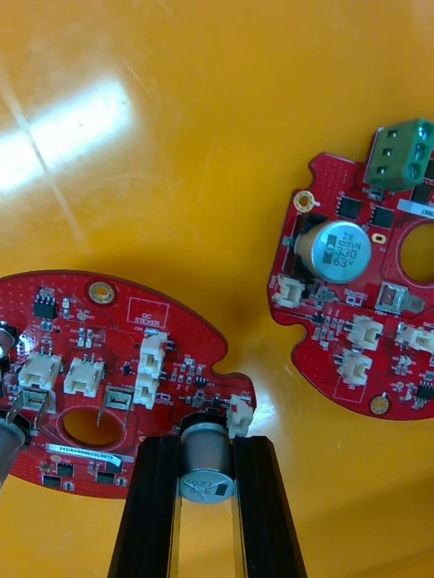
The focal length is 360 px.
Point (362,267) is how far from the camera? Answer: Looking through the camera, point (362,267) is about 8.9 cm away.
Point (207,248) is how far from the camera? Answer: Looking through the camera, point (207,248) is about 11.2 cm away.
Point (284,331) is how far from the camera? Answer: Looking through the camera, point (284,331) is about 12.1 cm away.
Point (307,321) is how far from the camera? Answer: Looking through the camera, point (307,321) is about 10.7 cm away.
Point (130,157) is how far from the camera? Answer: Looking through the camera, point (130,157) is about 10.4 cm away.
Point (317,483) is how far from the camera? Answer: Looking through the camera, point (317,483) is about 14.1 cm away.
